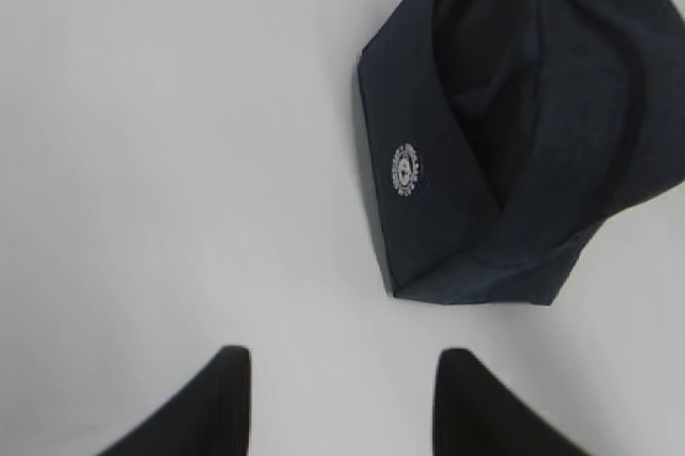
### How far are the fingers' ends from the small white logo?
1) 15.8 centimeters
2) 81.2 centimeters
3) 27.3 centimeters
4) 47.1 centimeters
3

